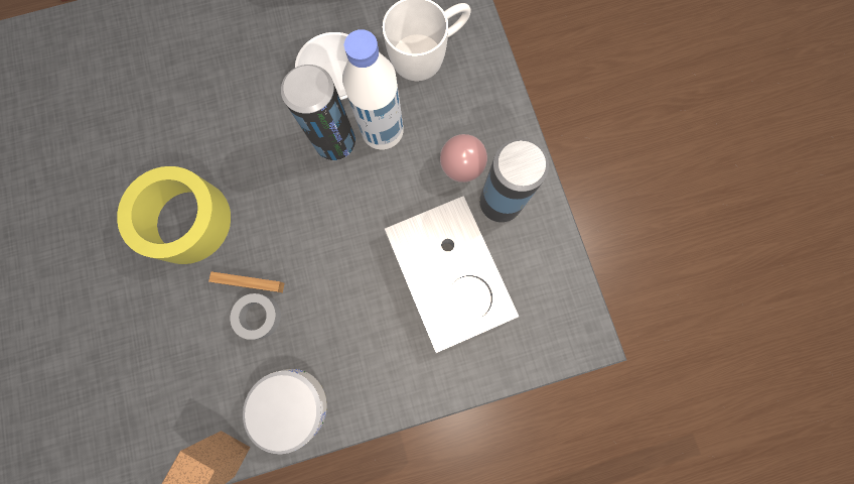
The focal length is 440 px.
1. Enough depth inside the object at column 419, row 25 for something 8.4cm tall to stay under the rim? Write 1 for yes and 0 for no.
0
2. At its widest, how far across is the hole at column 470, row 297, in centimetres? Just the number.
5.1
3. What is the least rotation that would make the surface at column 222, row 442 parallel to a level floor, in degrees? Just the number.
90
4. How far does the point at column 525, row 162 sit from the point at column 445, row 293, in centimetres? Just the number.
17.2
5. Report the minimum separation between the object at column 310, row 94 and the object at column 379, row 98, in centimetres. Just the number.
0.8
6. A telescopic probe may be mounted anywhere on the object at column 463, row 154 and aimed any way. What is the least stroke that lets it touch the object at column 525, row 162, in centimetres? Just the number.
1.2
